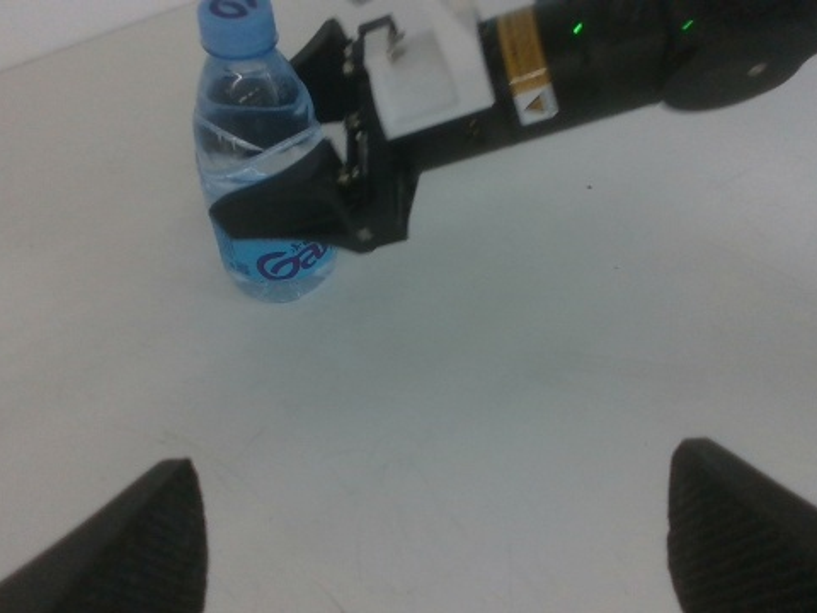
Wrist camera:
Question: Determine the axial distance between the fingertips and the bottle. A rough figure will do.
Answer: around 0.24 m

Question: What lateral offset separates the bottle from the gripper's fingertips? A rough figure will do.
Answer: left: 0.08 m

